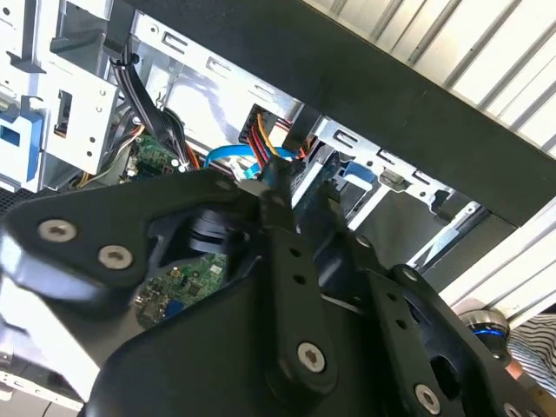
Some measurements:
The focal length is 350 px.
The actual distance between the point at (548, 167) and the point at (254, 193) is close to 0.142m.
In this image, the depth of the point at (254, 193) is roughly 0.130m.
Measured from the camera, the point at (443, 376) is 0.096m away.
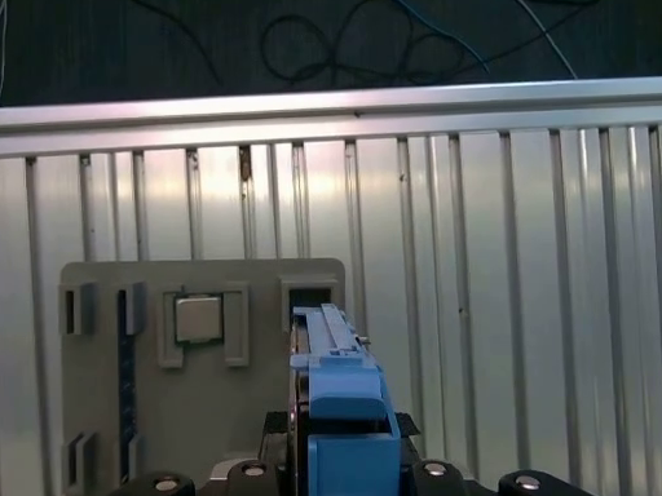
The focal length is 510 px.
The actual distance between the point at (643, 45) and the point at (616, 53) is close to 0.075m.
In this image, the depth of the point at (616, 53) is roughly 1.302m.
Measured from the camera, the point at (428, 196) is 0.396m away.
